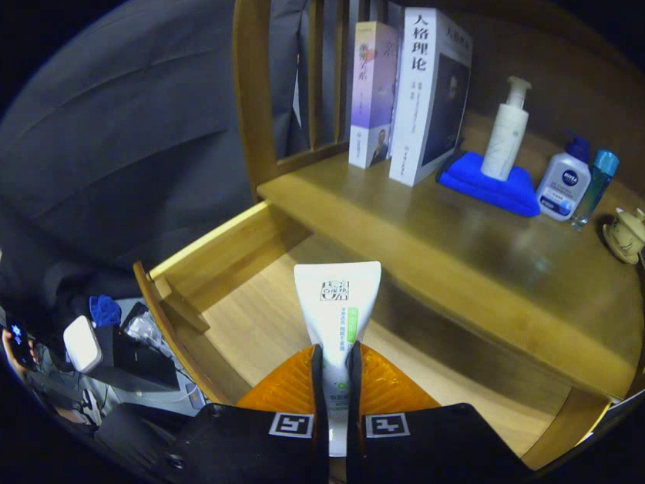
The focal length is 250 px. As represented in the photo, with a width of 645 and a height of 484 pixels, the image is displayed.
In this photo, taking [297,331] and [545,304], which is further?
[297,331]

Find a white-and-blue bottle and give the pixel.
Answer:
[563, 179]

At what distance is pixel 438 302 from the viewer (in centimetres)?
15.8

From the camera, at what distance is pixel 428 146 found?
0.25m

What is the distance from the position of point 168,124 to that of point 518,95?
0.85 metres

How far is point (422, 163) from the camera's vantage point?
264 mm

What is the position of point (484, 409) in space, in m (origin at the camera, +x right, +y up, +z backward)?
(0.157, -0.194, -0.156)

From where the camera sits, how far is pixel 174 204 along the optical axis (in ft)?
2.56

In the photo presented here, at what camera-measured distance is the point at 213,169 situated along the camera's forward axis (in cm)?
77.9

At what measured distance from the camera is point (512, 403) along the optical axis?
15.0 centimetres

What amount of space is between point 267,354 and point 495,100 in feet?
1.72

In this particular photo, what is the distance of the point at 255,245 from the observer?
0.29 metres

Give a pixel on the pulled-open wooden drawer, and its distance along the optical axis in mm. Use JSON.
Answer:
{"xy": [228, 257], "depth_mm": 265}

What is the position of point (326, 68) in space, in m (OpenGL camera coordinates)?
(-0.001, 0.270, -0.266)

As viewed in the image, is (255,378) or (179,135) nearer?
(255,378)

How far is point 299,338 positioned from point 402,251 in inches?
5.93

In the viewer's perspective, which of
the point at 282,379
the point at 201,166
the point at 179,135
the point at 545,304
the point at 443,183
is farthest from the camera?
the point at 201,166

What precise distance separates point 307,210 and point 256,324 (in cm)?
15.5

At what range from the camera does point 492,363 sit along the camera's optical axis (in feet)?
0.64

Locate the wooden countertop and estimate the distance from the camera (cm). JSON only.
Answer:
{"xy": [459, 245], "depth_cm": 20.1}

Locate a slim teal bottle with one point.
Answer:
(596,183)

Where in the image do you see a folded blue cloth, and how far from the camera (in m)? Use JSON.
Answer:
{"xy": [486, 183], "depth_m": 0.250}

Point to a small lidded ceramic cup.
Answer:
[627,233]
